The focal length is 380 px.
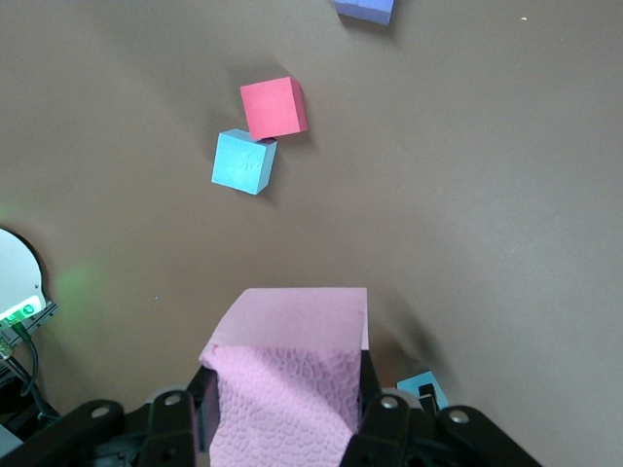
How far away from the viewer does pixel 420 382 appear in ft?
1.905

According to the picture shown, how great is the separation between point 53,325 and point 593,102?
0.872m

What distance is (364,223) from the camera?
521 mm

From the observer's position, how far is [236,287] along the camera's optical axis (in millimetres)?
582

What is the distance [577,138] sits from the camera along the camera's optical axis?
45.1cm

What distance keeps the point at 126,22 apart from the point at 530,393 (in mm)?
776

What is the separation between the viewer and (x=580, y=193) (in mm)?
472

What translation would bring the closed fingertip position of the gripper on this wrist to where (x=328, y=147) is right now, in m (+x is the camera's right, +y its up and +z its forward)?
(0.029, 0.180, 0.328)

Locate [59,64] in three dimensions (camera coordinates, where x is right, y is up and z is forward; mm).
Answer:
(-340, 231, 500)

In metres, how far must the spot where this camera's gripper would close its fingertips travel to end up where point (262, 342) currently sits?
0.039

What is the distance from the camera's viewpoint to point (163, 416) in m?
0.106

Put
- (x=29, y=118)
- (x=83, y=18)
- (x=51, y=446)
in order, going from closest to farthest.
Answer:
1. (x=51, y=446)
2. (x=83, y=18)
3. (x=29, y=118)

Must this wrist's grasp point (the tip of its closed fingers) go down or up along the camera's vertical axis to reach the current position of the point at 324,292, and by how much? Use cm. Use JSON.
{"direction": "up", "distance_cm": 3.7}

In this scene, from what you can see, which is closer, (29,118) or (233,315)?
(233,315)

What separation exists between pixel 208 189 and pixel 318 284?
210mm

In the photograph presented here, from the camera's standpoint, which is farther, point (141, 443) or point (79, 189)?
point (79, 189)

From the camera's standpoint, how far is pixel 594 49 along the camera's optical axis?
1.375 feet

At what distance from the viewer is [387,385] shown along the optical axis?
60.7cm

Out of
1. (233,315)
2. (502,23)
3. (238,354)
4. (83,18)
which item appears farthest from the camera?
(83,18)

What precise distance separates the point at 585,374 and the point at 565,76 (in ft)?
1.394

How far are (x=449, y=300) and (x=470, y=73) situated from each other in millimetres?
302

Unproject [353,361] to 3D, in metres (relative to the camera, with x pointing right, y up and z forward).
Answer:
(0.013, -0.042, 0.129)

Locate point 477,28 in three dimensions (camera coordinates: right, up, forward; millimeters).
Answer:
(186, 238, 426)

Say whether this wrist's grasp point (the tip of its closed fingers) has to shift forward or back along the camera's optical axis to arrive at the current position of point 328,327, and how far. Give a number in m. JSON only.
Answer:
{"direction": "back", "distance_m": 0.020}

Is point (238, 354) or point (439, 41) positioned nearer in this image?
point (238, 354)

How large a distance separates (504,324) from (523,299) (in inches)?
1.83

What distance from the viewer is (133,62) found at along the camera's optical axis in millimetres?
487
